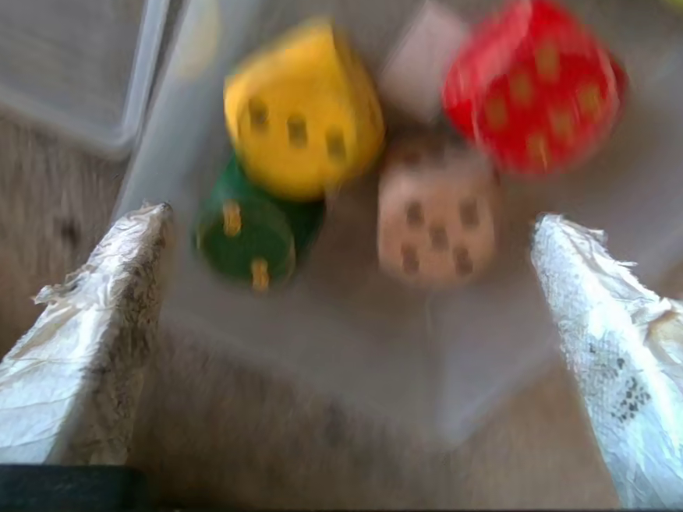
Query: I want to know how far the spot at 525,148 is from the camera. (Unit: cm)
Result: 17.6 centimetres.
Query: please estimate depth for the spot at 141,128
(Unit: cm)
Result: About 24.2 centimetres.
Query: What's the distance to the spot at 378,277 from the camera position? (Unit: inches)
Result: The camera is 10.8 inches from the spot at 378,277.
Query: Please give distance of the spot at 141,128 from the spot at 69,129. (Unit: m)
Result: They're about 0.040 metres apart.
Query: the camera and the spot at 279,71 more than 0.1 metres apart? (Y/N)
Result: Y
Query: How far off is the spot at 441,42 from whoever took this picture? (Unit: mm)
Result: Roughly 201 millimetres from the viewpoint.
